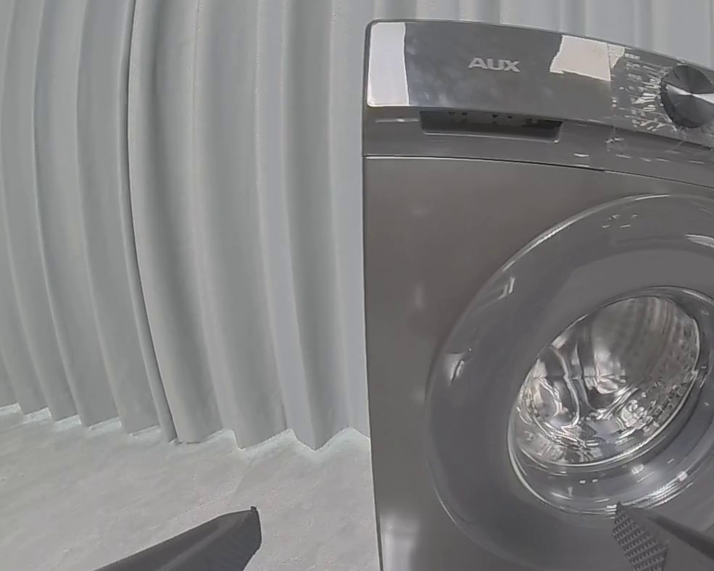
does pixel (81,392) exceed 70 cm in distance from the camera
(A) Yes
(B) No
A
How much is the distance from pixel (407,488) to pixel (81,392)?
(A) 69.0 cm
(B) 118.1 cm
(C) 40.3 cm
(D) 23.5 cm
B
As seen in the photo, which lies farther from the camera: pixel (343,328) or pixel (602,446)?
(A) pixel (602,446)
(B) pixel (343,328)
B
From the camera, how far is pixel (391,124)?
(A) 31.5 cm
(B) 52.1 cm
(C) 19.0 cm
A
